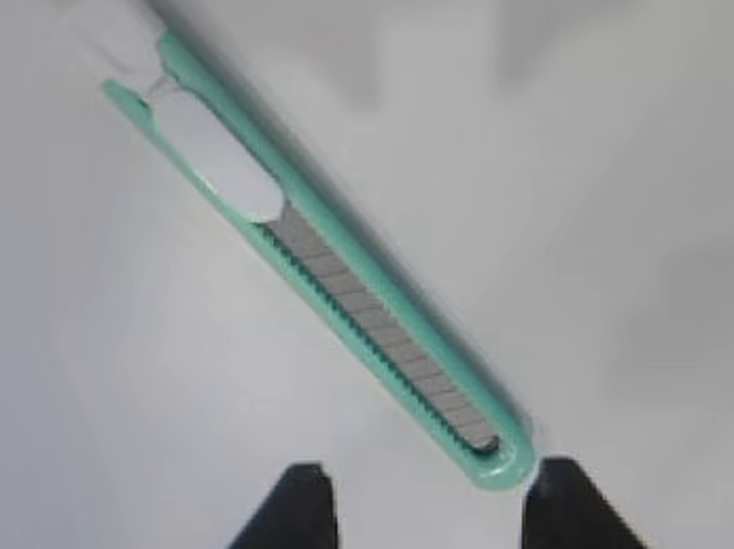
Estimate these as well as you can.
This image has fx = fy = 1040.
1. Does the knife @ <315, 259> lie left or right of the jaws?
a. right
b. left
b. left
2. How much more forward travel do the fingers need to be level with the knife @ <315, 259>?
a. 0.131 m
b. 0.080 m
b. 0.080 m
